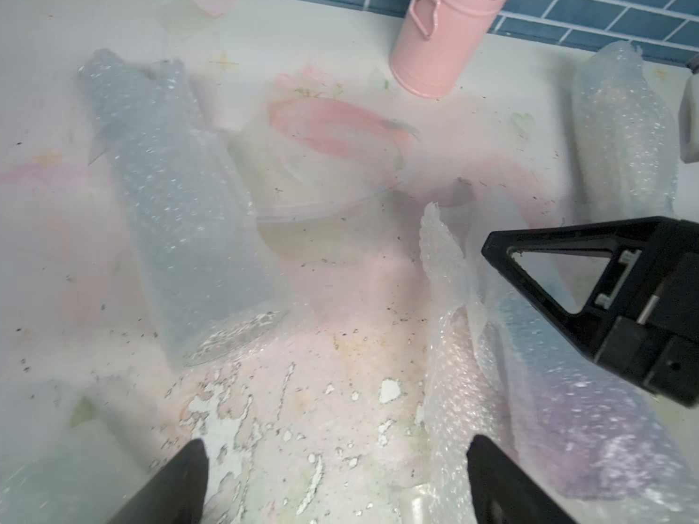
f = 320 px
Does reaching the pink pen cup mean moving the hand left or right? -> The pink pen cup? right.
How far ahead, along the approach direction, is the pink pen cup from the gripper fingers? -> 342mm along the approach axis.
